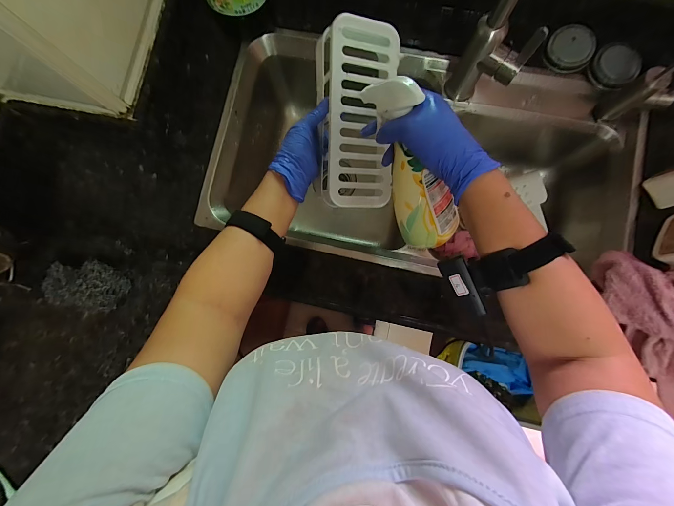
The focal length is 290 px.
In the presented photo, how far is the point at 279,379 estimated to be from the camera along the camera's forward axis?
0.202m

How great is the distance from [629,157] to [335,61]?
0.551m

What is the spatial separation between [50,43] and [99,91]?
0.079 m

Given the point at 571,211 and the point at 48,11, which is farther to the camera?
the point at 571,211

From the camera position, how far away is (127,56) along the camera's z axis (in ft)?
1.480

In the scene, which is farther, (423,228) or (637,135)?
(637,135)

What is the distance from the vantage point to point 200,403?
200mm

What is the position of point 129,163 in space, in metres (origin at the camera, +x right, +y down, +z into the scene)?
(-0.388, -0.166, 0.532)

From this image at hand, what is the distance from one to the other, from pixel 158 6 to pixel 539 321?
2.397 ft

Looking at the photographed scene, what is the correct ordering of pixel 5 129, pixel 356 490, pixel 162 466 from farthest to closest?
1. pixel 5 129
2. pixel 162 466
3. pixel 356 490

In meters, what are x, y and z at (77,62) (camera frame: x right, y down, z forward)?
(-0.351, -0.258, 0.385)

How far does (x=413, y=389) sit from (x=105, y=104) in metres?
0.593

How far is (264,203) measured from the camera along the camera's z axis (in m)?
0.357

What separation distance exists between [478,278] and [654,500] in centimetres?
18.4

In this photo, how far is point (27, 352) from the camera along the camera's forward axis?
1.654 ft

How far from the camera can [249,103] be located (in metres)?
0.573

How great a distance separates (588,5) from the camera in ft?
1.640

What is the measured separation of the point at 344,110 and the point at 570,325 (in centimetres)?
34.9

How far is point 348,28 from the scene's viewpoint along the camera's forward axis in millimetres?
366

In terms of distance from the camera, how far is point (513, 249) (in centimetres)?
26.4

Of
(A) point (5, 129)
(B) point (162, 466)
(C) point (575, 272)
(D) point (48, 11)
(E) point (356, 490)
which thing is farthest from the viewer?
(A) point (5, 129)

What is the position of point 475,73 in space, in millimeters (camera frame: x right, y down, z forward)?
(234, -304, 482)

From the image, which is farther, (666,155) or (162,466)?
(666,155)
